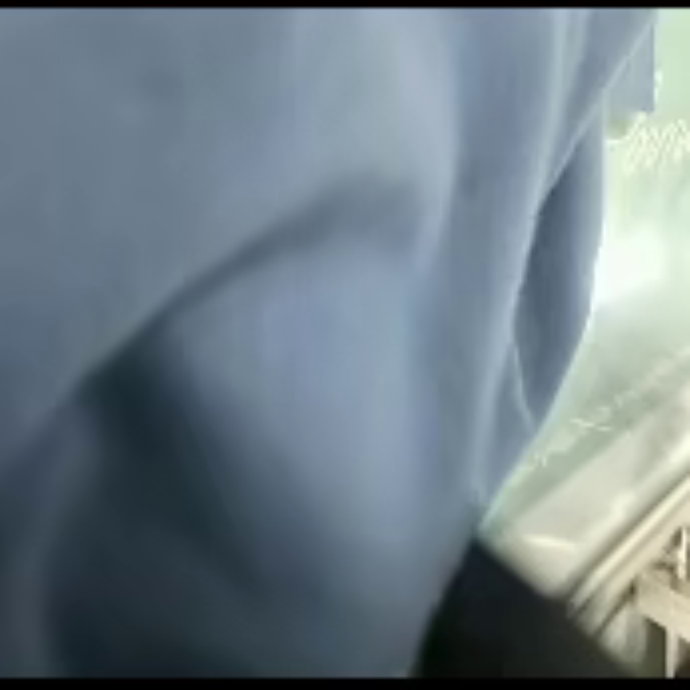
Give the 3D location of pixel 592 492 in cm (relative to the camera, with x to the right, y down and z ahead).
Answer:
(10.6, 6.3, 41.0)

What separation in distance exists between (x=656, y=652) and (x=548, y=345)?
0.205 metres

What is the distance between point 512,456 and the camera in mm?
348

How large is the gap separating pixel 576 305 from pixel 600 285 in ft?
0.082

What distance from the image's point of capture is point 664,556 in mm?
452

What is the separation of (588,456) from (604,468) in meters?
0.020

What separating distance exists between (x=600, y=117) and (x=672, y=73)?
0.238 feet

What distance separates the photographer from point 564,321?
14.22 inches

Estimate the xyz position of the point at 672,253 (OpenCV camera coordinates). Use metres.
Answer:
(0.151, -0.042, 0.442)

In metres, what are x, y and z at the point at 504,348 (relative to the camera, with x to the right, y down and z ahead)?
(0.054, 0.001, 0.326)

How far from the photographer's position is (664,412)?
46.7 cm

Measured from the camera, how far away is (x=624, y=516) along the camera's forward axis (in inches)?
17.35

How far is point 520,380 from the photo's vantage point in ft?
1.130

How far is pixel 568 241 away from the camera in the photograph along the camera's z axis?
35.3 cm

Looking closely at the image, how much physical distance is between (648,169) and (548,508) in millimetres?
148

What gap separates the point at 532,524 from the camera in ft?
1.214

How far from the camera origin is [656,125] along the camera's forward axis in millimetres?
401

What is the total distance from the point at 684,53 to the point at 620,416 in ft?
0.520

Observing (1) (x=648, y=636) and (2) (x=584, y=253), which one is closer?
(2) (x=584, y=253)

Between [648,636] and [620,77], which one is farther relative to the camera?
[648,636]
